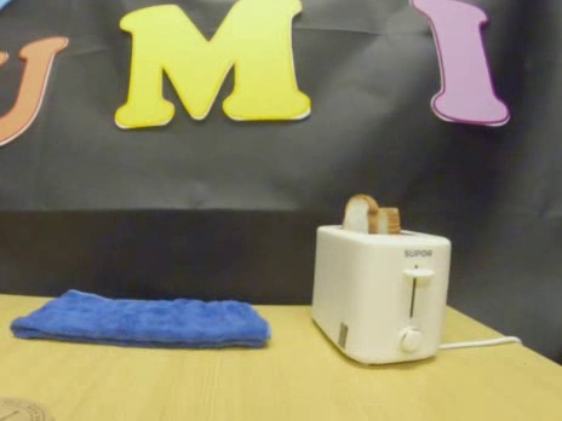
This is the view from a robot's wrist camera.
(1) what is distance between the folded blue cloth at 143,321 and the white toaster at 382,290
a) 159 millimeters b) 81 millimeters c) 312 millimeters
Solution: c) 312 millimeters
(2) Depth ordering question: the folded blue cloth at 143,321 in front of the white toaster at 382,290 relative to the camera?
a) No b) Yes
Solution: a) No
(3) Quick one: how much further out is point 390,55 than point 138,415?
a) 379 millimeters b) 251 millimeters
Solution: a) 379 millimeters
